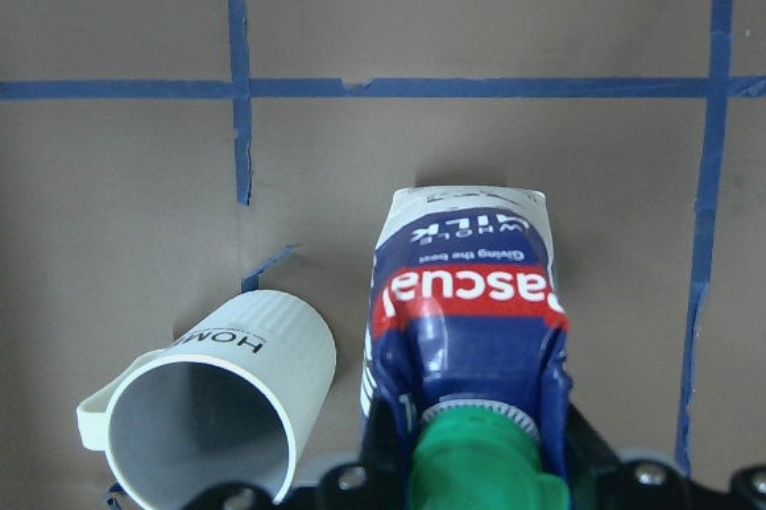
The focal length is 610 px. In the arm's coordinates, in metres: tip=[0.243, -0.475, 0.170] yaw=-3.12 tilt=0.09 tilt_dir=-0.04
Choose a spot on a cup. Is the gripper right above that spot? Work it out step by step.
Cup: at (165, 411)
Where the gripper would land: (469, 420)
Gap right in the picture ≈ -0.153 m
Gap up in the picture ≈ -0.060 m
Picture right, in the arm's axes = (cos(yaw), sin(yaw)) = (cos(-3.12), sin(-3.12)) = (-1.000, -0.022)
Picture up, in the arm's axes = (-sin(yaw), cos(yaw)) = (0.022, -1.000)
Move = gap right × picture right + gap up × picture up = -0.153 × (-1.000, -0.022) + (-0.060) × (0.022, -1.000) = (0.152, 0.063) m
Goal = tip + move = (0.243, -0.475) + (0.152, 0.063) = (0.395, -0.412) m
Distance to move = √(0.152² + 0.063²) = 0.165 m
Lined up (within 0.02 m)? 0.165 ≥ 0.02, so no
